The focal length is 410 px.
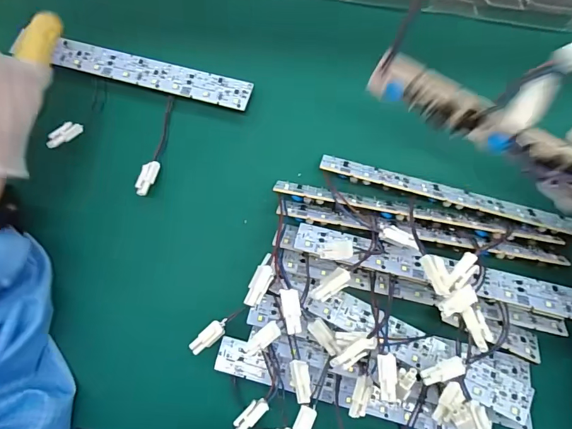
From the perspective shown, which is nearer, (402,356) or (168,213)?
(402,356)

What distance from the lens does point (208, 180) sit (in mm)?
325

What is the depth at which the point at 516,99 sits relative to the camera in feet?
0.72

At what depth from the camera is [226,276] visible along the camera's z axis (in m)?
0.32

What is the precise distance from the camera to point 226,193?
330mm

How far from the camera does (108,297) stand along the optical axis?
31.0 centimetres

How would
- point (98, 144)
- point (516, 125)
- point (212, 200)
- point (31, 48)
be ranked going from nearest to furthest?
point (516, 125) < point (31, 48) < point (98, 144) < point (212, 200)

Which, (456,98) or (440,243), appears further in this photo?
(440,243)

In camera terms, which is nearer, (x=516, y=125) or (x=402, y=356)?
(x=516, y=125)

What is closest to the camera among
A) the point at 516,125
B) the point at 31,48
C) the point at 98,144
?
the point at 516,125

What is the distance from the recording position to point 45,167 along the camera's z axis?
272 millimetres

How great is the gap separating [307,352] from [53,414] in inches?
7.39

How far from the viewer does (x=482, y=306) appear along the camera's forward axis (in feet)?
0.92

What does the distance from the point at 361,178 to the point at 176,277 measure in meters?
0.16

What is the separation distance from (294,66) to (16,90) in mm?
378

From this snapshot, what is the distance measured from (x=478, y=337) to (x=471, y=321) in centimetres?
1.0

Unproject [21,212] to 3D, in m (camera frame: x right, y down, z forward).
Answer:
(-0.180, -0.002, 0.268)

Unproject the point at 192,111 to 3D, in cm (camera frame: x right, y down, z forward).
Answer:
(-7.4, -8.1, 31.6)

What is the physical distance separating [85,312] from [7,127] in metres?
0.15

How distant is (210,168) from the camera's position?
32.6cm

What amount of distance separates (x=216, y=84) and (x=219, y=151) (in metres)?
0.05

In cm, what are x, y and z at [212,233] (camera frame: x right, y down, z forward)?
(-6.0, 1.5, 32.4)

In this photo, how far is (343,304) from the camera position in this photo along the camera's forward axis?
0.936 feet
